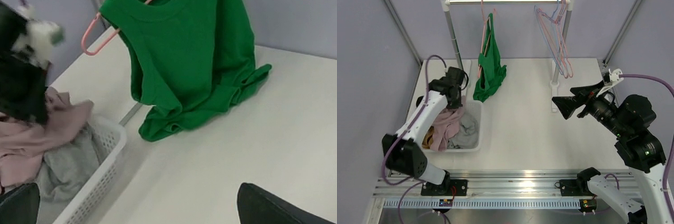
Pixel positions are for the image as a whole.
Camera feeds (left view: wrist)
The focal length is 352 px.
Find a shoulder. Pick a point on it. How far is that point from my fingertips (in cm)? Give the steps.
Where the fingertips would meet: pixel (137, 190), depth ~ 14.9 cm
Shoulder: pixel (124, 6), depth ~ 47.6 cm
Forward = object depth - fingertip depth = 47.6 - 14.9 = 32.7 cm
Right of the fingertips ~ -2.1 cm
Down from the fingertips ~ -20.7 cm
Distance = sqrt(forward**2 + right**2 + down**2) = sqrt(32.7**2 + (-2.1)**2 + (-20.7)**2) = 38.8 cm
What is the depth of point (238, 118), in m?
0.704
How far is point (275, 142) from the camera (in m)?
0.643
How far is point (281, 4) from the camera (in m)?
0.706
